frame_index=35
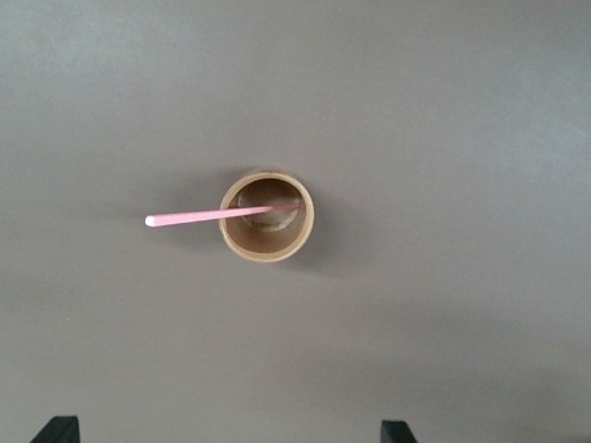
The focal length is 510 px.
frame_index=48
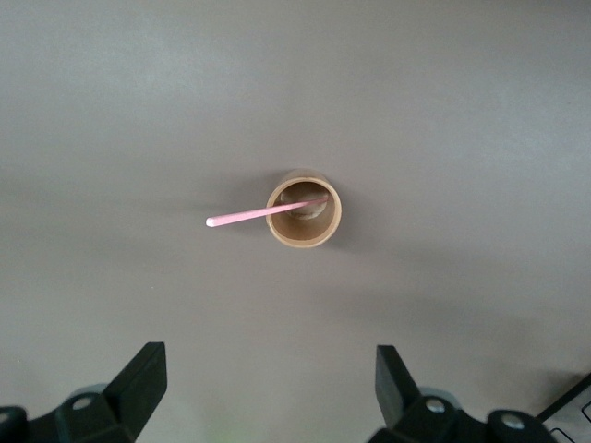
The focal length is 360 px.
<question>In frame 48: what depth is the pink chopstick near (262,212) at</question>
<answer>14.6 in</answer>
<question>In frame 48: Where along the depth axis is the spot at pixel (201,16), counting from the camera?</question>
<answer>18.3 in</answer>
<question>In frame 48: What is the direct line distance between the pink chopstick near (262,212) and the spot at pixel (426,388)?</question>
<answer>16.7 in</answer>
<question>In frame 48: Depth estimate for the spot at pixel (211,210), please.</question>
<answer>20.5 in</answer>
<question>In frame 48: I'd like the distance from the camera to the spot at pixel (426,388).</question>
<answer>22.7 in</answer>
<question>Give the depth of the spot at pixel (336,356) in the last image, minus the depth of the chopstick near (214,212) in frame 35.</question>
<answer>6.0 in</answer>
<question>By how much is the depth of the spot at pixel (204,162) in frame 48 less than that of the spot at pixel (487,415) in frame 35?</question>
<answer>4.4 in</answer>
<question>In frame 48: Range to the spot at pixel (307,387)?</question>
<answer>22.9 in</answer>
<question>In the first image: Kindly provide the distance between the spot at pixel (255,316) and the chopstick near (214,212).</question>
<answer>8.1 in</answer>
